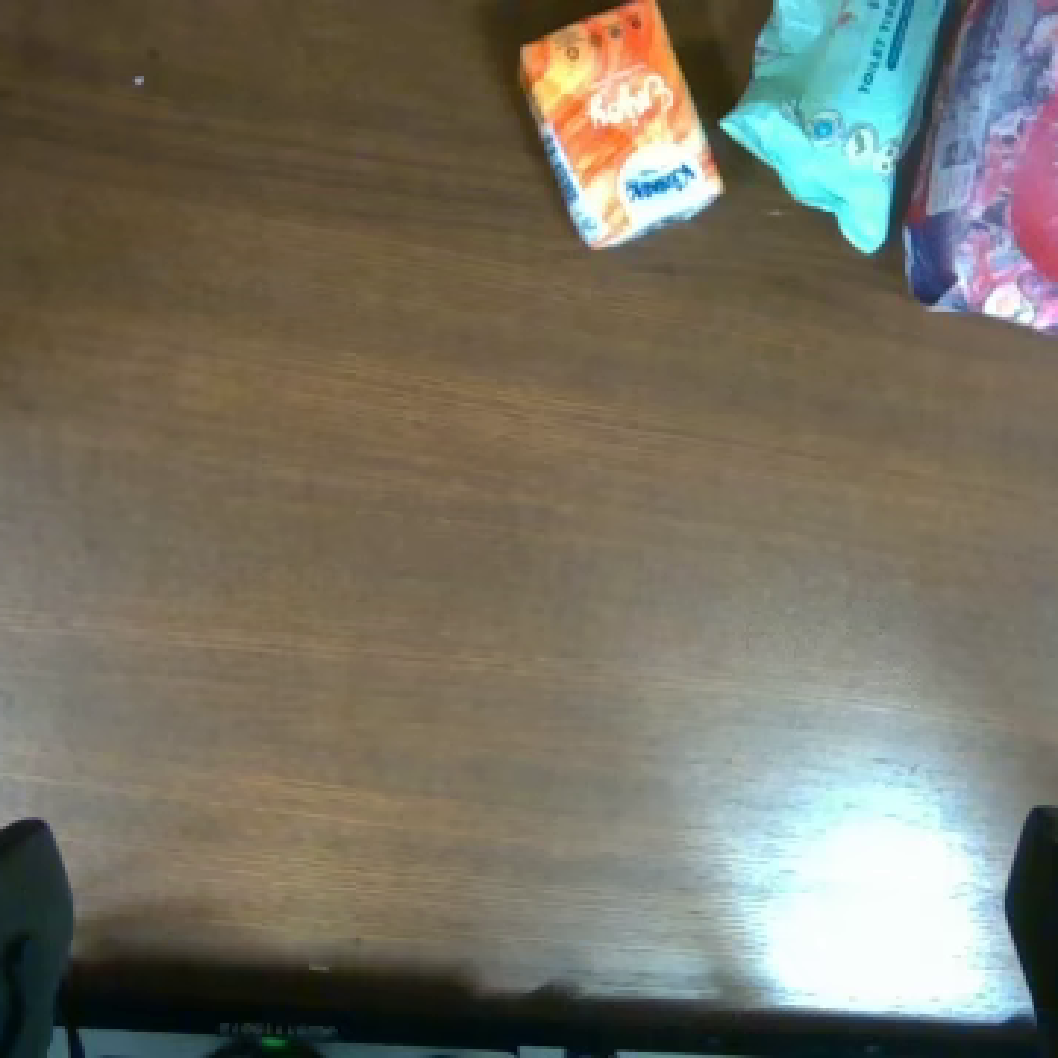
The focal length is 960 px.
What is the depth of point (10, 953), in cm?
8.6
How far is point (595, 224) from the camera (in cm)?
35.5
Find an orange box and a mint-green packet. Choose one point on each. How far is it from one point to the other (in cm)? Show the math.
Orange box: pixel (598, 74), depth ≈ 34.0 cm
Mint-green packet: pixel (827, 113), depth ≈ 33.8 cm
Difference across the image ≈ 8.3 cm
Depth difference = 34.0 - 33.8 = 0.2 cm
Distance = √(difference across the image² + depth difference²) = √(8.3² + 0.2²) = 8.3 cm
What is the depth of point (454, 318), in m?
0.371
